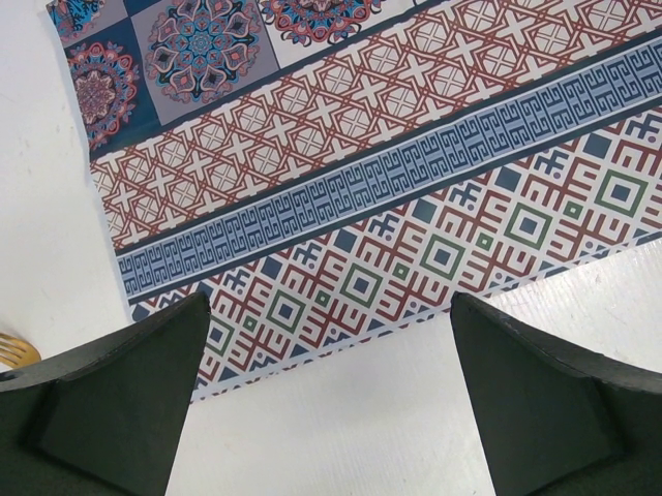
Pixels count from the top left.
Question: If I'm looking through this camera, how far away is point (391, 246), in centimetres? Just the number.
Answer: 29.8

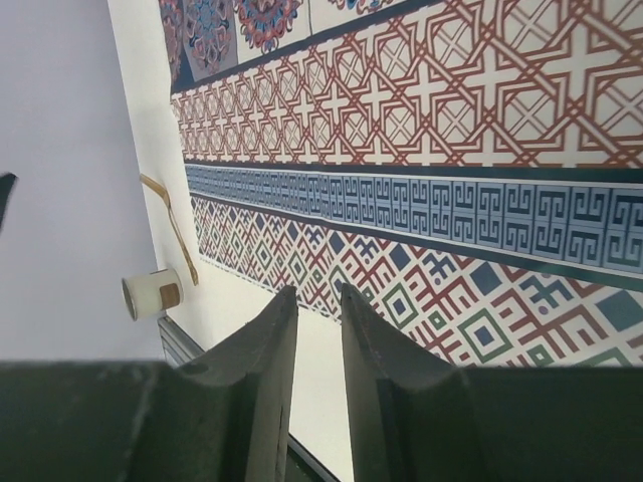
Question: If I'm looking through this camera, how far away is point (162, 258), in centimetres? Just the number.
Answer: 74.7

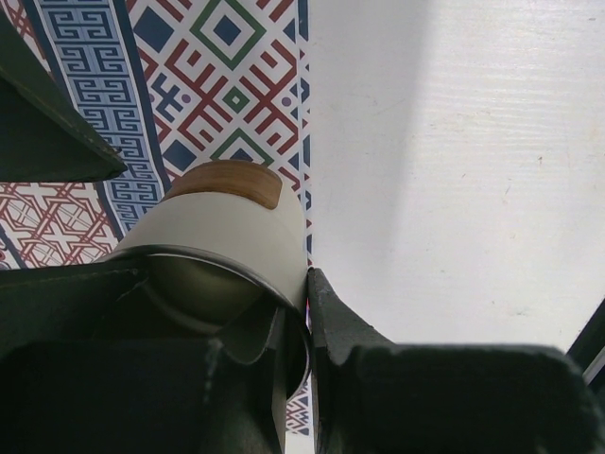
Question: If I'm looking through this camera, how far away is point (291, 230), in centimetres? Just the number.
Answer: 14.3

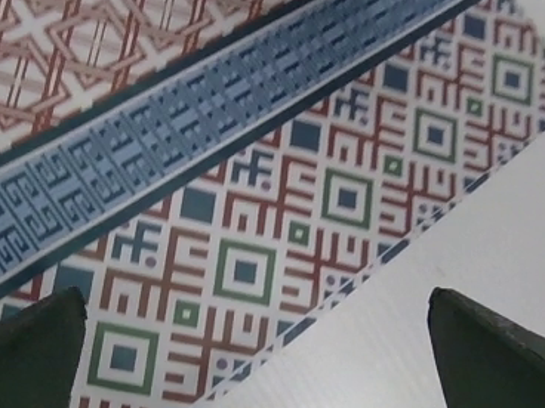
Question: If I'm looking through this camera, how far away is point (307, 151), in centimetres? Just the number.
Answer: 27.4

